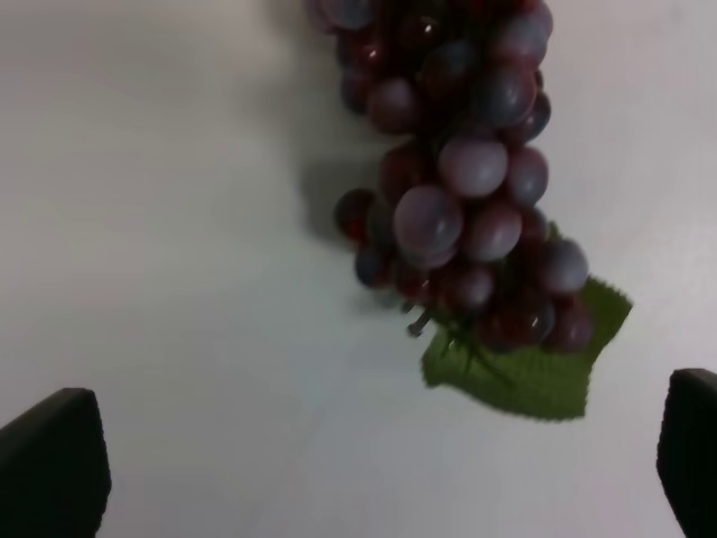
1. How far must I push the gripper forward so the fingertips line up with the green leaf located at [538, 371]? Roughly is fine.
Something like 9 cm.
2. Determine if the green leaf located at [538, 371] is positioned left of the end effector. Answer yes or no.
no
